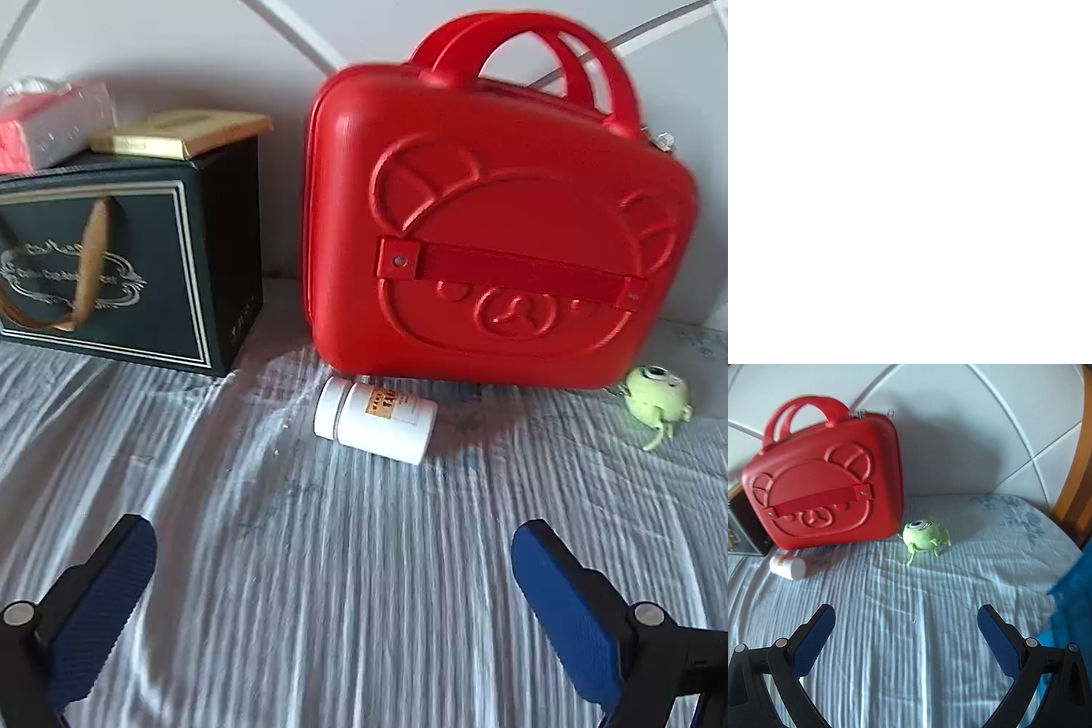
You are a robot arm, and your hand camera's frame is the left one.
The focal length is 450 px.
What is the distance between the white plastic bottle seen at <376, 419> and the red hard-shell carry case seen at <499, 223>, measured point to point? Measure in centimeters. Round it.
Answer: approx. 15 centimeters
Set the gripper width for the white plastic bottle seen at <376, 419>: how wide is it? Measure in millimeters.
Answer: approx. 45 millimeters
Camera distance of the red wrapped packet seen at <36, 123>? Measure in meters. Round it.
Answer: approx. 0.21 meters
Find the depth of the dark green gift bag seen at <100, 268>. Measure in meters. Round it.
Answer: approx. 0.28 meters
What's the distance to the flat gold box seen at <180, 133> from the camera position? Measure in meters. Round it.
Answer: approx. 0.25 meters
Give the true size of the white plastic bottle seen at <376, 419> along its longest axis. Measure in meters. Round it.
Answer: approx. 0.08 meters
